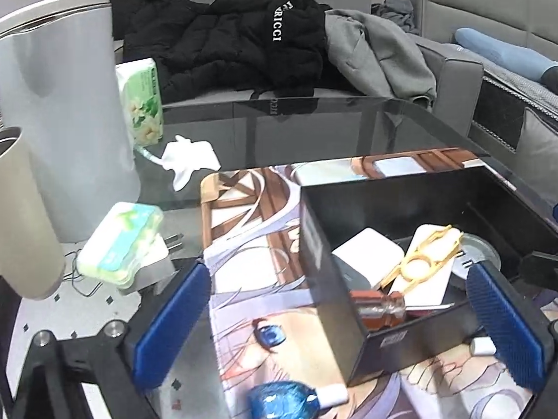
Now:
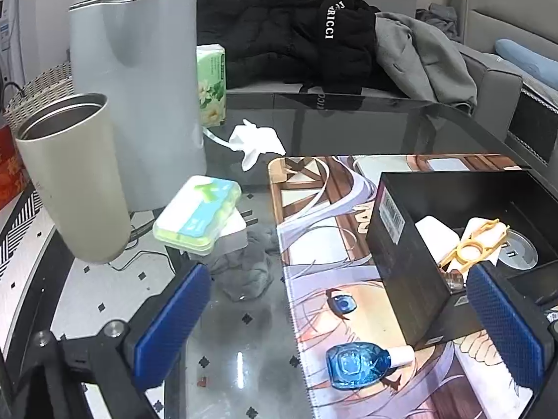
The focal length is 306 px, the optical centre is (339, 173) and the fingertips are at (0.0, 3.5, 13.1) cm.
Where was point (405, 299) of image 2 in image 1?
[337, 329]
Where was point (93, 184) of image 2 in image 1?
[18, 221]
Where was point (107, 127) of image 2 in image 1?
[24, 161]
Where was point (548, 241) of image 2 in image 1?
[510, 244]
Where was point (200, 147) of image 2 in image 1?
[131, 170]
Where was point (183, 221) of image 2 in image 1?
[102, 253]
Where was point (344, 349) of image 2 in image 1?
[267, 389]
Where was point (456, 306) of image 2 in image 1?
[399, 335]
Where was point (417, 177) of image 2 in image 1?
[348, 187]
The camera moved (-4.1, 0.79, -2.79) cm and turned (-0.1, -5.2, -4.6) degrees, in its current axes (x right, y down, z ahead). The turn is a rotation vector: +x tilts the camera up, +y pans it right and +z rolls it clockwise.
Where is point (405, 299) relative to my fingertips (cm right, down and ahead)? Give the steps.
Same point in image 1: (337, 329)
Lens distortion: too large to triangulate
Estimated depth ≈ 19.3 cm
Right of the camera ≈ 4.5 cm
Down from the camera ≈ 8.6 cm
Offset = (right, down, depth) − fingertips = (4.5, 8.6, 19.3) − (0.0, 3.5, 13.1) = (4.5, 5.1, 6.2) cm
Between the fingers? no
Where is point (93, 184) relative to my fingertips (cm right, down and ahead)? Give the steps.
Same point in image 1: (18, 221)
Lens distortion: too large to triangulate
Estimated depth ≈ 17.2 cm
Right of the camera ≈ -18.3 cm
Down from the camera ≈ 0.8 cm
Offset = (right, down, depth) − fingertips = (-18.3, 0.8, 17.2) − (0.0, 3.5, 13.1) = (-18.3, -2.7, 4.1) cm
Between the fingers? no
